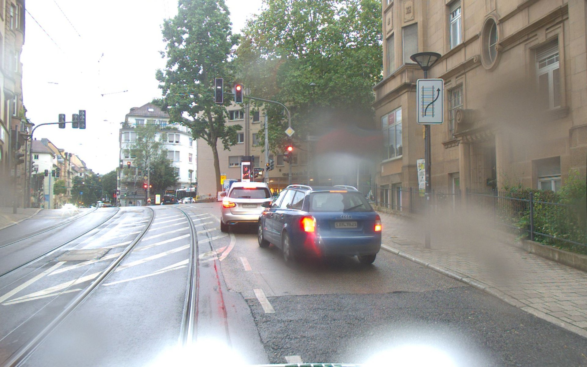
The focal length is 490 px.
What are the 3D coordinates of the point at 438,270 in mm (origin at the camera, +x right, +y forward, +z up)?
(2515, 8857, -1534)

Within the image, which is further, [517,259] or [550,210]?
[550,210]

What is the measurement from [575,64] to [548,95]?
337cm

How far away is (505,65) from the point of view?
52.4ft

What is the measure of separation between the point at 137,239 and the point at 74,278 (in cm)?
524

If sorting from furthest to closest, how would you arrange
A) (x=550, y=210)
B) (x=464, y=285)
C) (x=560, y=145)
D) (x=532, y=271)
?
(x=560, y=145), (x=550, y=210), (x=532, y=271), (x=464, y=285)

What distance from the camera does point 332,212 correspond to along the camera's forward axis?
28.1 feet

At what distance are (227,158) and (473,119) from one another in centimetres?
5282

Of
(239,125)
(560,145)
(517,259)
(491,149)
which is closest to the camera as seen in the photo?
(517,259)

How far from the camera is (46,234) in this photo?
15349 mm

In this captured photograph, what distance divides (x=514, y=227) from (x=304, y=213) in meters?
6.31

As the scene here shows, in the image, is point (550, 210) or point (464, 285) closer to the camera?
point (464, 285)

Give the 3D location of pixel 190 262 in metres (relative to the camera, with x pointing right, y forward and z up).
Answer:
(-2.04, 9.37, -1.48)

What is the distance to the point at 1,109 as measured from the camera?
33043 mm

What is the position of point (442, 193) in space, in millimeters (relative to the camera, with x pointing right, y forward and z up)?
(5823, 19920, -499)

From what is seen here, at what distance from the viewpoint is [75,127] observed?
35227 millimetres

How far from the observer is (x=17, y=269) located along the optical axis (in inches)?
353

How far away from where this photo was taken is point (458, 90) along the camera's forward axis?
1936 centimetres

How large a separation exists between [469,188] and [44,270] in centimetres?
1353

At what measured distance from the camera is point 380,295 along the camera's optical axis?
717 centimetres

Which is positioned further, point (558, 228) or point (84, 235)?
point (84, 235)

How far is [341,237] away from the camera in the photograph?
8.45m

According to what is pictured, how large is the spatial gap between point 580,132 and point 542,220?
2.23 metres
